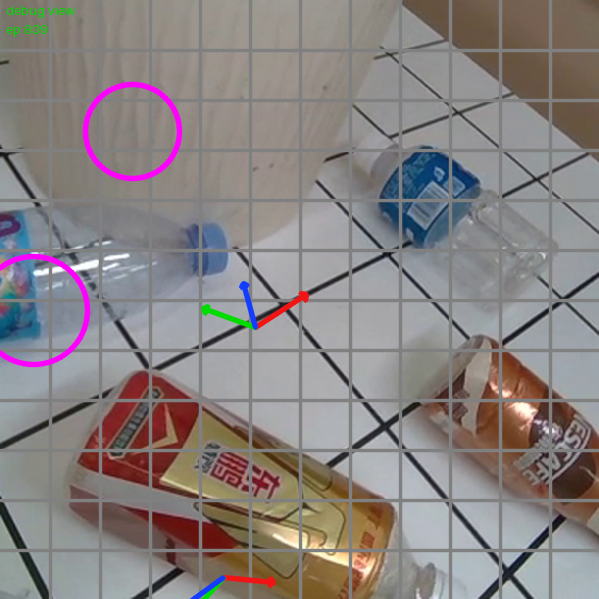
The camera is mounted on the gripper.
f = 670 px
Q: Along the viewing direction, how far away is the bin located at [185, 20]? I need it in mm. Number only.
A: 302
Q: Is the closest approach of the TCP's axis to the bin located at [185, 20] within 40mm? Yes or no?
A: No.
